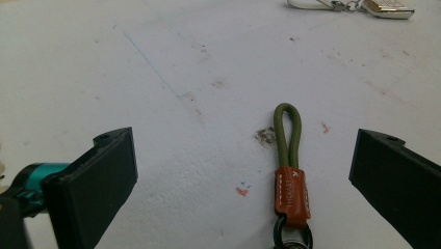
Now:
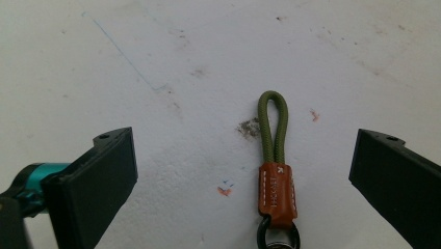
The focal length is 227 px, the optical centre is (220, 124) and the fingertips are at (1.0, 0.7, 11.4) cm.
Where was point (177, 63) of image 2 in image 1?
[199, 74]
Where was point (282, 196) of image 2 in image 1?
[297, 197]
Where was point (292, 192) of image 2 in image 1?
[306, 195]
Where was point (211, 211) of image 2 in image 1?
[230, 208]
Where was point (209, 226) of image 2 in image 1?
[228, 222]
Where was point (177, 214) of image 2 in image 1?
[198, 209]
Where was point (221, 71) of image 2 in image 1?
[239, 83]
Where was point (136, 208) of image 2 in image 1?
[161, 202]
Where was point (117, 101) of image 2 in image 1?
[143, 104]
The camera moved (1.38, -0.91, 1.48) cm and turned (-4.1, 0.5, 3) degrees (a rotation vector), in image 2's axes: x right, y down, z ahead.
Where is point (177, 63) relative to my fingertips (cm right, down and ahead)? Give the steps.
In image 1: (199, 74)
Lens distortion: small
Without the rotation = (199, 74) rotated by (4.1, -0.5, -3) degrees = (194, 58)
Shift in x = 194 - 177 = 17 px
Pixels from centre = 194 - 220 = -26 px
Depth = (focal length × move right - pixels from centre × move ahead) / shift = (227 × 1.38 - (-26) × 1.48) / 17 = (313.26 - (-38.48)) / 17 = 351.74 / 17 = 20.7 cm
Right of the camera = (x - centre x) × depth / focal length = (177 - 220) × 20.7 / 227 = -3.9 cm
Down from the camera = (y - centre y) × depth / focal length = (63 - 124) × 20.7 / 227 = -5.6 cm
From the fingertips = (right, down, depth) - fingertips = (-3.9, -5.6, 20.7) - (1.0, 0.7, 11.4) = (-4.9, -6.3, 9.3) cm
Between the fingers? no
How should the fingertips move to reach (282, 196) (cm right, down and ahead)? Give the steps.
In image 1: (297, 197)
Lens distortion: small
Without the rotation = (297, 197) rotated by (4.1, -0.5, -3) degrees = (297, 175)
Shift in y = 175 - 196 = -21 px
Pixels from centre = 175 - 124 = 51 px
Depth = (focal length × move down - pixels from centre × move ahead) / shift = (227 × (-0.91) - 51 × 1.48) / (-21) = (-206.57 - 75.48) / (-21) = -282.05 / (-21) = 13.4 cm
Right of the camera = (x - centre x) × depth / focal length = (282 - 220) × 13.4 / 227 = 3.7 cm
Down from the camera = (y - centre y) × depth / focal length = (196 - 124) × 13.4 / 227 = 4.3 cm
From the fingertips = (right, down, depth) - fingertips = (3.7, 4.3, 13.4) - (1.0, 0.7, 11.4) = (2.7, 3.6, 2.0) cm
Between the fingers? no
